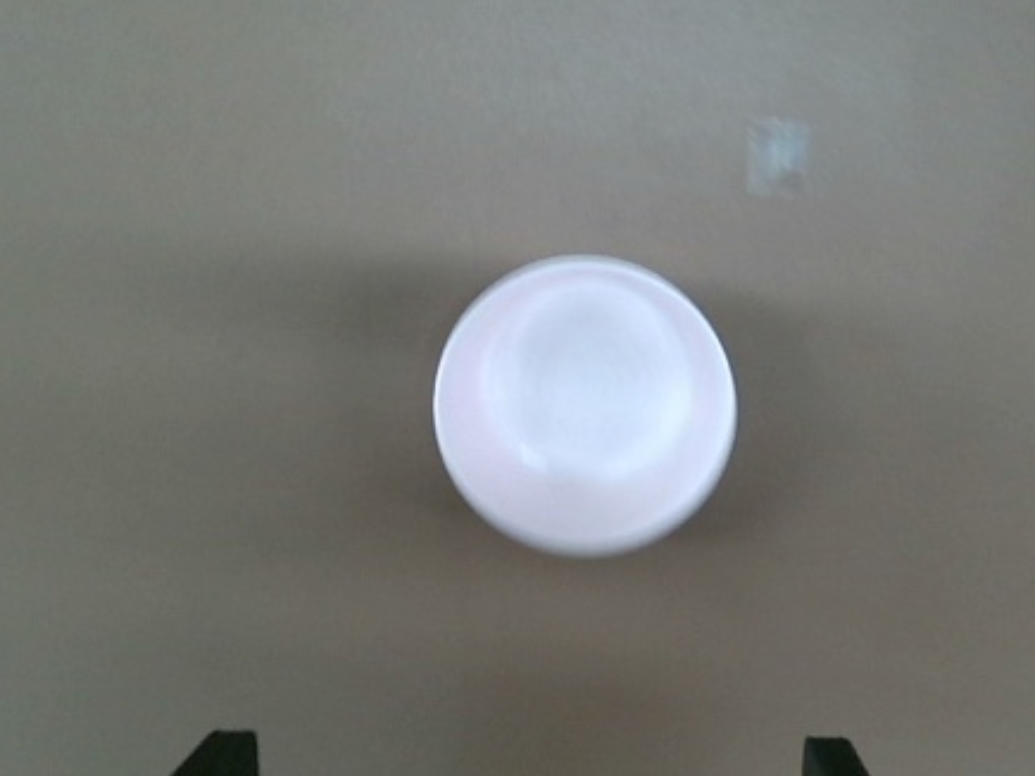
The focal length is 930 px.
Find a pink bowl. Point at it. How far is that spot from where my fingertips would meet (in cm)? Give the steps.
Where the fingertips would meet: pixel (534, 754), depth ≈ 16.4 cm
Pink bowl: pixel (586, 403), depth ≈ 40.1 cm
Forward = object depth − fingertip depth = 40.1 − 16.4 = 23.7 cm
Right of the fingertips ≈ 0.8 cm
Down from the fingertips ≈ -6.3 cm
Straight-line distance = √(forward² + right² + down²) = √(23.7² + 0.8² + (-6.3)²) = 24.5 cm
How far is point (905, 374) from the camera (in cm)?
40.7
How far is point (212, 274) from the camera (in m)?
0.40
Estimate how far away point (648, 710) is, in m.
0.45
